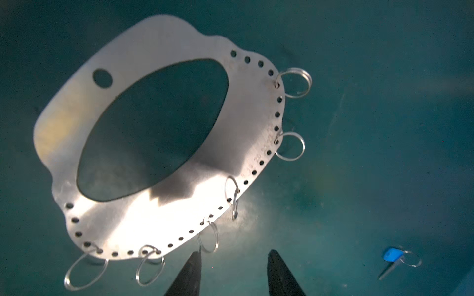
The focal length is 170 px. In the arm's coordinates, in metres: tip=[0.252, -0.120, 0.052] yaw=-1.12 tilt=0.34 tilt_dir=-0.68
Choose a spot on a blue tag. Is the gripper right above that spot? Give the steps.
Blue tag: at (394, 253)
Where the gripper would land: (214, 213)
Offset right in the picture ≈ 0.285 m
Offset up in the picture ≈ -0.126 m
Picture right, in the arm's axes = (cos(yaw), sin(yaw)) = (cos(-1.12), sin(-1.12)) = (0.436, -0.900)
Picture up, in the arm's axes = (-sin(yaw), cos(yaw)) = (0.900, 0.436)
Move = offset right · picture right + offset up · picture up = 0.285 · (0.436, -0.900) + (-0.126) · (0.900, 0.436) = (0.011, -0.311) m
Goal = tip + move = (0.252, -0.120) + (0.011, -0.311) = (0.263, -0.431) m
Length of the move = √(0.011² + (-0.311)²) = 0.311 m
Lined up (within 0.02 m)? 0.311 ≥ 0.02, so no
